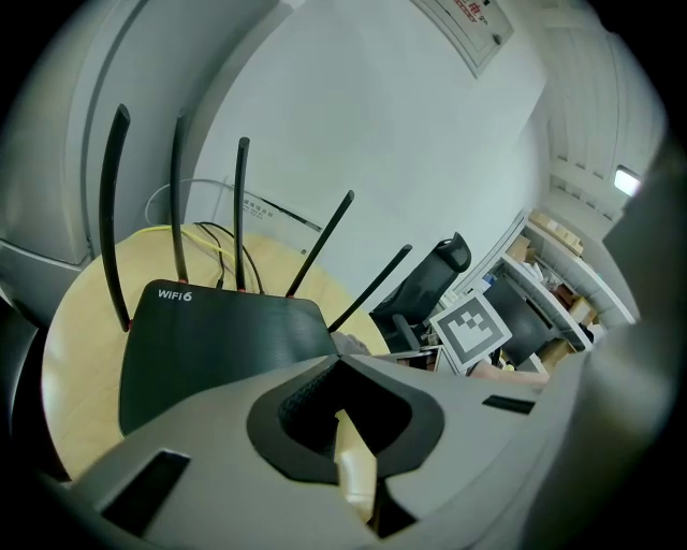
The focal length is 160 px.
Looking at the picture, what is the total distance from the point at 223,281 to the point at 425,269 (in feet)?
3.147

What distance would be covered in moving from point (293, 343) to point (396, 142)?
1.864 feet

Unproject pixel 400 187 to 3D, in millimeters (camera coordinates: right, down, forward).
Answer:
(201, -286, 493)

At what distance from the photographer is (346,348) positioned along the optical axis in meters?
0.241

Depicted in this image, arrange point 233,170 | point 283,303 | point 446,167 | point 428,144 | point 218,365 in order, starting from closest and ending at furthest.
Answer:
1. point 218,365
2. point 283,303
3. point 233,170
4. point 428,144
5. point 446,167

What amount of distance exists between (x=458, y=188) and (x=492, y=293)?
3.642ft

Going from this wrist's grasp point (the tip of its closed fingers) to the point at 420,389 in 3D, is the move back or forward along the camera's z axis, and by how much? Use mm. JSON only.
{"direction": "back", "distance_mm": 55}

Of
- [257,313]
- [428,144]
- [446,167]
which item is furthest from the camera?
[446,167]

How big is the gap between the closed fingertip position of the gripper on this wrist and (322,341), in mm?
136

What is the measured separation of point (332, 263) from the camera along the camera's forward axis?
607 millimetres

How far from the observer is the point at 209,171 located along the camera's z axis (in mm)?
316

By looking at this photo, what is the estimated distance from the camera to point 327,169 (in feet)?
1.332

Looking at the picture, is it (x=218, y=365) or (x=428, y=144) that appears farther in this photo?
(x=428, y=144)

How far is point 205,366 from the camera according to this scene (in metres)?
0.115

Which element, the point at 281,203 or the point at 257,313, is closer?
the point at 257,313

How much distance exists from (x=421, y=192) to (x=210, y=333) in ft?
2.226

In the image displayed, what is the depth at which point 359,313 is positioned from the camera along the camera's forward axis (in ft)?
1.418

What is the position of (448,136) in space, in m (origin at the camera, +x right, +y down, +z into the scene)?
(0.370, -0.469, 0.402)

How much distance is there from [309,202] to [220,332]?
16.20 inches

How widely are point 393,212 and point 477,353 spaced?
1.705ft

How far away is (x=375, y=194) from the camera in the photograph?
19.22 inches

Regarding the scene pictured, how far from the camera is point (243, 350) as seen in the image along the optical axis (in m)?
0.152

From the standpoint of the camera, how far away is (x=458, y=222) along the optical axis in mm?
690

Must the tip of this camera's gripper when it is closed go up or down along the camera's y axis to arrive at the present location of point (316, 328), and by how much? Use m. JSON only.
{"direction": "down", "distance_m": 0.035}

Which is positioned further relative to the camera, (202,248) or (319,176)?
(319,176)

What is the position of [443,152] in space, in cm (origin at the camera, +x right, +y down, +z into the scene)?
(36.2, -42.4, 43.6)

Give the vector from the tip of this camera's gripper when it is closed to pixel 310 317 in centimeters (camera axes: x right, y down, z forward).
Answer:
(-5.7, 2.0, 14.3)
